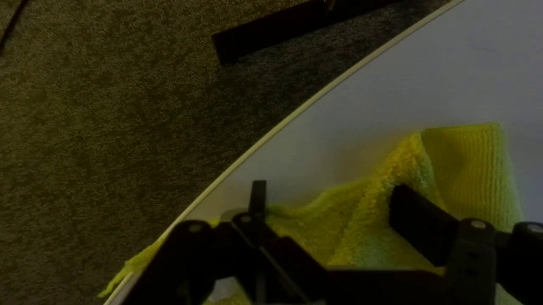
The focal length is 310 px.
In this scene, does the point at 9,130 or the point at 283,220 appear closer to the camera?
the point at 283,220

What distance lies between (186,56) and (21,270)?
902 mm

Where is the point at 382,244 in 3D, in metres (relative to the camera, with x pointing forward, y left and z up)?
(0.155, -0.054, -0.045)

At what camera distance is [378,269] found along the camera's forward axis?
9.6 cm

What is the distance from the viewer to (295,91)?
0.868m

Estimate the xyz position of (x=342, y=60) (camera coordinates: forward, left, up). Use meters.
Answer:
(0.849, -0.189, 0.255)

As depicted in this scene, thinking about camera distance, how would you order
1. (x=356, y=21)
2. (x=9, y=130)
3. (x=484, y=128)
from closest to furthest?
(x=484, y=128) → (x=356, y=21) → (x=9, y=130)

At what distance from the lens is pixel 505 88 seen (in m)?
0.153

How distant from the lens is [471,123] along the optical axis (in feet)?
0.514

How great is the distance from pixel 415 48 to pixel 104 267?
1.140 m

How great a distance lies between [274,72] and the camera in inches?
33.94

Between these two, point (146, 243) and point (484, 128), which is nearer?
point (484, 128)

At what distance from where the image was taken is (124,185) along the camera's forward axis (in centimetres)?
95.4

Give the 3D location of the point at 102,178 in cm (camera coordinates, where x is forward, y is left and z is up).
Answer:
(95.5, 52.4, -7.4)

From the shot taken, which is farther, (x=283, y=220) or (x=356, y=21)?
(x=356, y=21)

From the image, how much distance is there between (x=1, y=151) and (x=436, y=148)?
122.2cm

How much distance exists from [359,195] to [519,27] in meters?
0.110

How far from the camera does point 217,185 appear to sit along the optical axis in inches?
6.63

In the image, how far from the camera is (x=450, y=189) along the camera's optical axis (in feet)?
0.503

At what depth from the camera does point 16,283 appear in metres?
1.044

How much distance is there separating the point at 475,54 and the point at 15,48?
1152 millimetres

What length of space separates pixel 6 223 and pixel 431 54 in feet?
4.247

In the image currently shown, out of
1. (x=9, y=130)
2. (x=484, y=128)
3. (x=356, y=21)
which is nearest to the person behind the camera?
(x=484, y=128)
